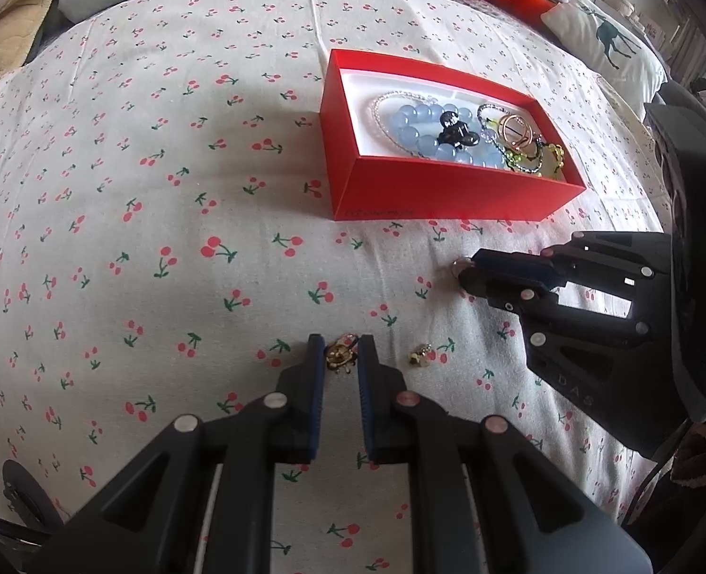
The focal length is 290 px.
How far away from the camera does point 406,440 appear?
0.229 feet

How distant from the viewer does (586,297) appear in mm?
185

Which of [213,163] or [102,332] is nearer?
[102,332]

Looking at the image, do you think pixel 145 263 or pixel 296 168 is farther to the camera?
pixel 296 168

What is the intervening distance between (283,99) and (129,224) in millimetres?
136

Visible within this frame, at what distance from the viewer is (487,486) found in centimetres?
5.3

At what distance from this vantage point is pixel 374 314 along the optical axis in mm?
146

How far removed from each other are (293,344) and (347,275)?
0.044 metres

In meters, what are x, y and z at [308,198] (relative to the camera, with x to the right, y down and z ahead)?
(-0.025, -0.050, 0.158)

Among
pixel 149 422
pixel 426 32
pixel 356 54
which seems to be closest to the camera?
pixel 149 422

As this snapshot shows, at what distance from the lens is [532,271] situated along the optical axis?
13.5cm

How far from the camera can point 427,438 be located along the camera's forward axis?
0.065 meters

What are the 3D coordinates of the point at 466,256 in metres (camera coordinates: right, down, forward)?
(0.072, -0.019, 0.173)

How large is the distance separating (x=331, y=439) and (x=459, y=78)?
0.236 m

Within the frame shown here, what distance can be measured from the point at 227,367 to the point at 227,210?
0.081m

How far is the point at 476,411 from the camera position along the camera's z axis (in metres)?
0.140

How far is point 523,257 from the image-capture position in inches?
5.60

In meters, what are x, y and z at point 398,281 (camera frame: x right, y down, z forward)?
(0.024, -0.003, 0.156)

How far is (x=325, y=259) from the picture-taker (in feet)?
0.487

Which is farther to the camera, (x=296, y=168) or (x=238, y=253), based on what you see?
(x=296, y=168)

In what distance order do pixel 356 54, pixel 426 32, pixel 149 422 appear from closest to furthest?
1. pixel 149 422
2. pixel 356 54
3. pixel 426 32

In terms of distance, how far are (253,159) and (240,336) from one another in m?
0.104

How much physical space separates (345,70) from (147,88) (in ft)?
0.566
